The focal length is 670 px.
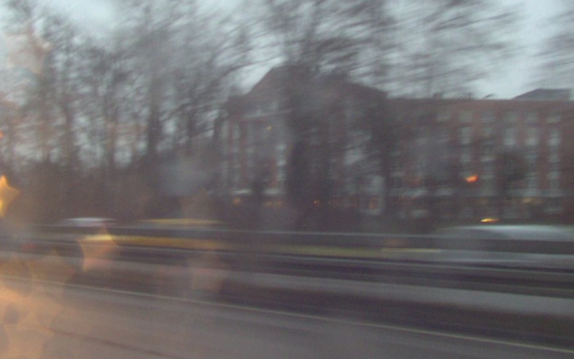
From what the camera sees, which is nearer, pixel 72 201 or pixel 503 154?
pixel 503 154

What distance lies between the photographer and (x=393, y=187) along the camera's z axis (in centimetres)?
3677

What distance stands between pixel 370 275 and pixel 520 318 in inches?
89.6

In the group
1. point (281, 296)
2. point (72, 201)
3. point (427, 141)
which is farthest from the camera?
point (72, 201)

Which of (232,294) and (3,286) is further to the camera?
(3,286)

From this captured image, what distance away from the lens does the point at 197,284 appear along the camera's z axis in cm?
1241

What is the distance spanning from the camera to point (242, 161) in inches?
1842

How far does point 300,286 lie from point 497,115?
2722 cm

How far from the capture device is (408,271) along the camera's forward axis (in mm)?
10236

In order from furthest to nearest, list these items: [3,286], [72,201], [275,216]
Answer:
[72,201] → [275,216] → [3,286]

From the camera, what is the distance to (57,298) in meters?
11.3

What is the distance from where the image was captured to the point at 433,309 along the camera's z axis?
1004cm

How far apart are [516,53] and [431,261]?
25232 mm

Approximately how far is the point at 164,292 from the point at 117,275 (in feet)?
9.57

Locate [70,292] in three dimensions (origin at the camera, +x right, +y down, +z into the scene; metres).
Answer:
(-4.07, 2.05, 12.23)

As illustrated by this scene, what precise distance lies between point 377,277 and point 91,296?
5.14 m

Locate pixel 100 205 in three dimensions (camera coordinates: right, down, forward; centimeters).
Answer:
(-1570, 209, 5517)

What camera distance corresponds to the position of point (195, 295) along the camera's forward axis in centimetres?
1223

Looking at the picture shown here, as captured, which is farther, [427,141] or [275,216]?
[275,216]

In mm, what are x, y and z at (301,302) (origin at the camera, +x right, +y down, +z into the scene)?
(225, 1957, 10934)

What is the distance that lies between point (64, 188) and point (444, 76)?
35838mm

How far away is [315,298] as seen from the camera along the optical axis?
11.1 m

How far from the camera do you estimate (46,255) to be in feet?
51.5
